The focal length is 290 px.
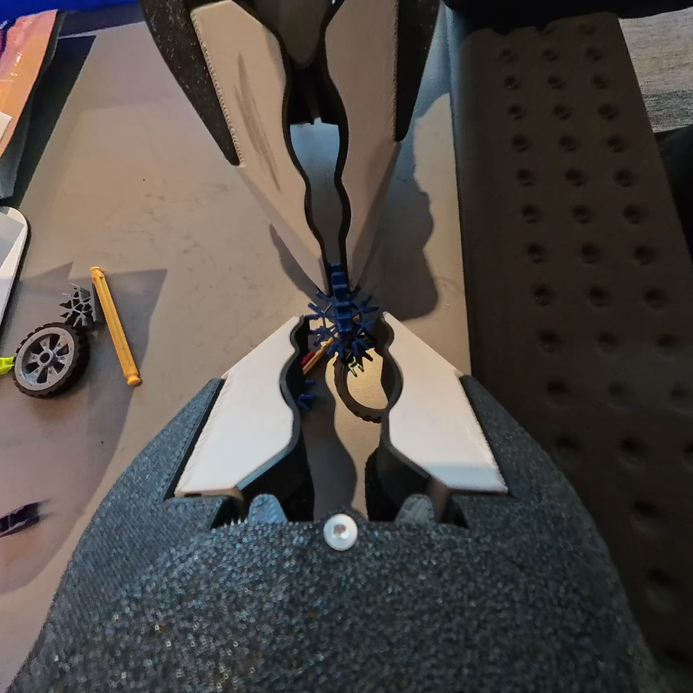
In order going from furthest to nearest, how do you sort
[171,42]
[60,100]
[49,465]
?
[60,100] → [49,465] → [171,42]

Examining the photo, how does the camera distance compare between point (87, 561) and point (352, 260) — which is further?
point (352, 260)

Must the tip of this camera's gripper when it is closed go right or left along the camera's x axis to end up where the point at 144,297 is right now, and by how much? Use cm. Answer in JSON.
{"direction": "left", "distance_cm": 12.8}

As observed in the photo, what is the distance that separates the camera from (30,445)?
16.7 centimetres

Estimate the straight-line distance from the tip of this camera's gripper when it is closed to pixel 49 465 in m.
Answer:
0.186

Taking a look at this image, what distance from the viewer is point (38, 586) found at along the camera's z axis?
5.77 inches

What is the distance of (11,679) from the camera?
0.137 m

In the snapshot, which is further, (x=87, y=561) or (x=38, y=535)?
(x=38, y=535)

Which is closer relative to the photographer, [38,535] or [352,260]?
[352,260]

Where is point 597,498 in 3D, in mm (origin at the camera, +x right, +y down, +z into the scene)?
(94, 57, 109)

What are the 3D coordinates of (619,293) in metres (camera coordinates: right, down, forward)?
(0.121, -0.024, 0.129)

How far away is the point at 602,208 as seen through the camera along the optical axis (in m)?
0.140

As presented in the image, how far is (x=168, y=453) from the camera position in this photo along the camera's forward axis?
0.227ft

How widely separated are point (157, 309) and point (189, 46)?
0.133 metres

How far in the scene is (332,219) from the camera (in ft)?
0.596

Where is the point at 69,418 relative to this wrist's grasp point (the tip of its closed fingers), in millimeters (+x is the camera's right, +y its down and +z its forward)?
(-160, 57, 17)

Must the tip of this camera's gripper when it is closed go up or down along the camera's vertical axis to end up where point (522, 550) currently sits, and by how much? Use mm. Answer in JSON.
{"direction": "down", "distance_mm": 52}

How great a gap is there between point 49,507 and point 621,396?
0.925 ft

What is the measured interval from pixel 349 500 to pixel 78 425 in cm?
16.0

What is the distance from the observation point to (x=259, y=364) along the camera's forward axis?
9.8cm

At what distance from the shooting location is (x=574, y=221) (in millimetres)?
139

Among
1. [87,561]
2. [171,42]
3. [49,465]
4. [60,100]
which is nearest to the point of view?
[87,561]

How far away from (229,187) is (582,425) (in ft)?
0.781

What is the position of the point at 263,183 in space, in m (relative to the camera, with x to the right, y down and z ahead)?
(-0.032, -0.063, 0.112)

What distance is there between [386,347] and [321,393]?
0.170ft

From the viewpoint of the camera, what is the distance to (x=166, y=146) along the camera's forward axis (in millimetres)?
216

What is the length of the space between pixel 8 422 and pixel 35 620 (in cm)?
10.6
